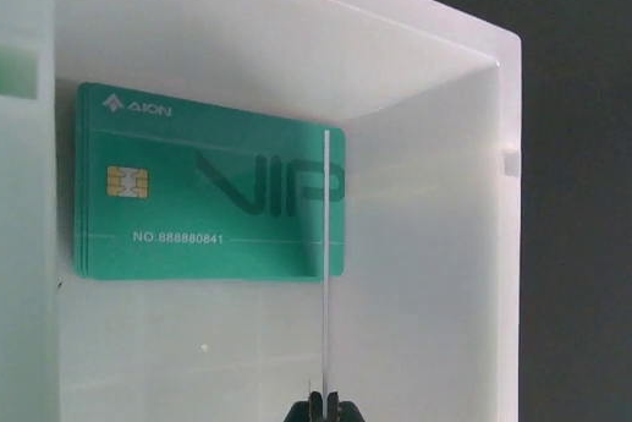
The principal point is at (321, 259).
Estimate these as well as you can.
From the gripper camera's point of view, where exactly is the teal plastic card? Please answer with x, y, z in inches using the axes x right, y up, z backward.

(-1.5, 0.8, -5.7)

